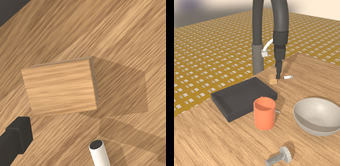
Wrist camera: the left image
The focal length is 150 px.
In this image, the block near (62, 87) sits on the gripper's left.
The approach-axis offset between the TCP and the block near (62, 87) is 0.8 cm.
